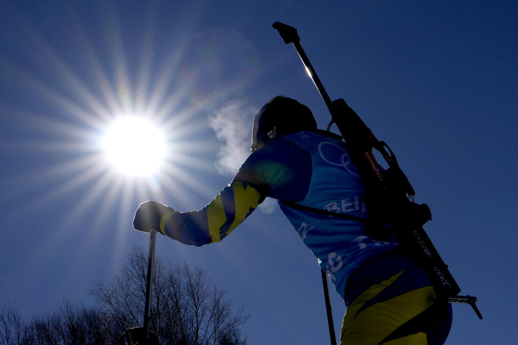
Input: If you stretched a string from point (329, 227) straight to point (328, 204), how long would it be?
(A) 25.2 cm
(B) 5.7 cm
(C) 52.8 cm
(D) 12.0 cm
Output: B
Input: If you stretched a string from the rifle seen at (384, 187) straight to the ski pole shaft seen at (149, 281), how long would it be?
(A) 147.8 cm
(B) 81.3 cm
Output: B
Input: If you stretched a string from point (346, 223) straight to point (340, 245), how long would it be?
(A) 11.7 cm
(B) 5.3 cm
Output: B
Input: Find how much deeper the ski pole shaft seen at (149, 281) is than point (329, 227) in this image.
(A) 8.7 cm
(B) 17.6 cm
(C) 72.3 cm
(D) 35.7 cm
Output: D
